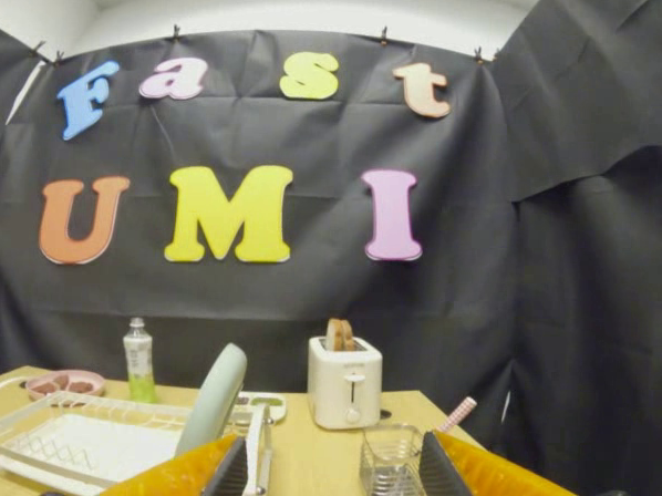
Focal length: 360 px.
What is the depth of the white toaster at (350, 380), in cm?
67.6
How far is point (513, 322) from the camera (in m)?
1.071
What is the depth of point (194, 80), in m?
0.873
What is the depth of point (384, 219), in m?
1.008
